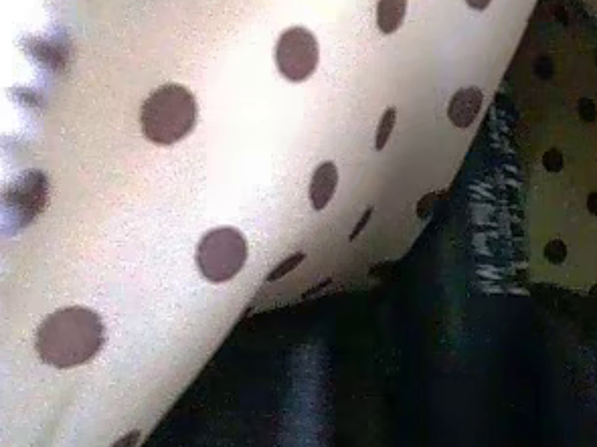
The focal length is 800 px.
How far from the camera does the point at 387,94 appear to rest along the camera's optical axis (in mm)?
65

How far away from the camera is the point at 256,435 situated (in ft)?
0.210

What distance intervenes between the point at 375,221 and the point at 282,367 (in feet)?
0.056

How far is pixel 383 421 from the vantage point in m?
0.080

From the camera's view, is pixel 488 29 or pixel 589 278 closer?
pixel 488 29

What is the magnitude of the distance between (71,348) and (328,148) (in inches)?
0.94

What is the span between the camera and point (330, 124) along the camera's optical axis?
62 millimetres

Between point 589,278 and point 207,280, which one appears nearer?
point 207,280

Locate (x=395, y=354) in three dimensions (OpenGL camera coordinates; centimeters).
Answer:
(1.0, -1.4, -8.4)

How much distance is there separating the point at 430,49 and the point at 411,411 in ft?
0.124

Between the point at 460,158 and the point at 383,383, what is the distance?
0.025 meters

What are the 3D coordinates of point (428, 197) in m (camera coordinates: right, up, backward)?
(0.013, 0.003, -0.080)

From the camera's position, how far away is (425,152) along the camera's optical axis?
0.077m

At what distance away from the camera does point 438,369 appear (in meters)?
0.081

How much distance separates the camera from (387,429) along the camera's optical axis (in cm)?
8.1

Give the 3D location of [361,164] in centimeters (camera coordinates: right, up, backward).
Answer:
(0.5, 0.5, -6.8)

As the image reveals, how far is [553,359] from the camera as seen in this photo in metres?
0.076

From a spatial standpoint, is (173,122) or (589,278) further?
(589,278)

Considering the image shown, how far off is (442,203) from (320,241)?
0.018 meters

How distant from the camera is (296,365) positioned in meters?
0.071
